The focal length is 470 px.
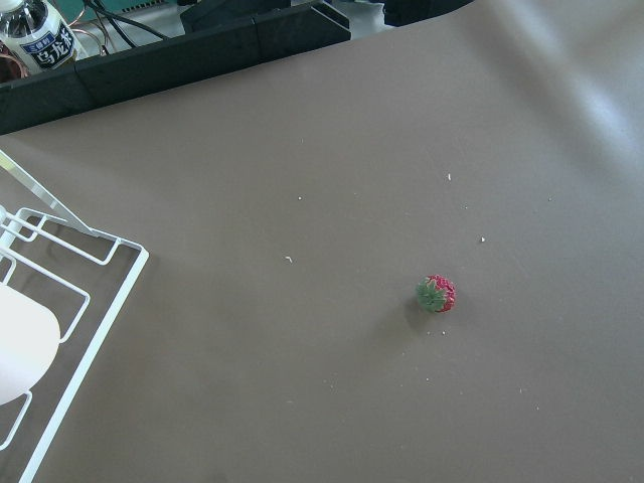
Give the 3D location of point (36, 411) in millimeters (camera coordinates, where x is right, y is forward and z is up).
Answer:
(-229, 373, -134)

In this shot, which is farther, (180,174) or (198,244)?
(180,174)

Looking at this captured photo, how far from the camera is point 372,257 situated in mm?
424

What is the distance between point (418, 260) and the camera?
1.384 feet

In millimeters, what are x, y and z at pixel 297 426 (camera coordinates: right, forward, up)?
(-20, 367, -143)

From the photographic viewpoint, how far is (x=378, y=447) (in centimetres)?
36.0

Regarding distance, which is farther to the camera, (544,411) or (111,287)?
(111,287)

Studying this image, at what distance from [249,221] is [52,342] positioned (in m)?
0.19

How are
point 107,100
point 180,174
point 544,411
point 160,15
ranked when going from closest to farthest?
point 544,411 < point 180,174 < point 107,100 < point 160,15

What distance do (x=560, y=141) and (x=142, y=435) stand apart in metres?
0.47

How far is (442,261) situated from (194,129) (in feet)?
0.93

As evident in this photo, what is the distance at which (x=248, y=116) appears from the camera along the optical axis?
0.49 meters

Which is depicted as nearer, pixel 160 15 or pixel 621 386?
pixel 621 386

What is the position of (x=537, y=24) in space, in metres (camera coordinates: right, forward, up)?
(0.248, 0.537, 0.253)

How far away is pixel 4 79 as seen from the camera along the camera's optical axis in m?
0.54

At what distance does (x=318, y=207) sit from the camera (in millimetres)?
446

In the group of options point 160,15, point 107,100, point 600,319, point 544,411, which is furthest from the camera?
point 160,15

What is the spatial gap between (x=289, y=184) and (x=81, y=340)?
230 mm

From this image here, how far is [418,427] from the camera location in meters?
0.36

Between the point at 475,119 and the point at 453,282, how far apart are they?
0.18m

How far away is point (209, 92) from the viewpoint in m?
0.51

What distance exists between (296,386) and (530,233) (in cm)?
25.2

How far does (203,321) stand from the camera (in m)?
0.40
